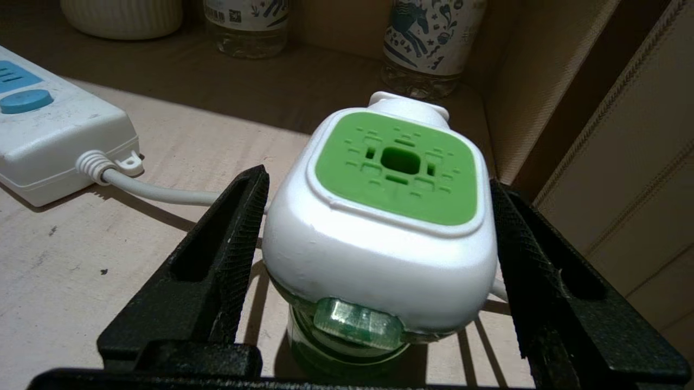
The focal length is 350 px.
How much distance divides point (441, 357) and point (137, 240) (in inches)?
5.18

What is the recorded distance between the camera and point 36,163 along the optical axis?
145 mm

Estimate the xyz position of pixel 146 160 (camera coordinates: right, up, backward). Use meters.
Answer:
(-0.107, 0.019, -0.186)

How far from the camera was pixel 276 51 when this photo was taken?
12.01 inches

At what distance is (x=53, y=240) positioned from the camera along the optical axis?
14.3 cm

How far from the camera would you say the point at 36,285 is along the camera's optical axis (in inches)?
5.08

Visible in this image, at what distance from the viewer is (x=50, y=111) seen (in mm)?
157

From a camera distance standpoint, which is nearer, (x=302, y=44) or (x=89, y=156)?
(x=89, y=156)

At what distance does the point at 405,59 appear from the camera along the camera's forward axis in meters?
0.270

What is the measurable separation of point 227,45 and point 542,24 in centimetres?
23.2

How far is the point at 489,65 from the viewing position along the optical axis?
30.0 cm

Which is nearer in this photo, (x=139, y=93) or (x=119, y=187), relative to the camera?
(x=119, y=187)

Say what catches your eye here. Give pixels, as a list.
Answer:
- repellent (379, 216)

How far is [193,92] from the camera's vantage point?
0.802 ft

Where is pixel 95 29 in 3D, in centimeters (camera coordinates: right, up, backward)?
(-20.2, 13.4, -27.9)

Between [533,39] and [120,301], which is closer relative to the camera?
[120,301]

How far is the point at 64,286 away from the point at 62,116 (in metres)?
0.077

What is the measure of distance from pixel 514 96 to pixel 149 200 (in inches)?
8.74
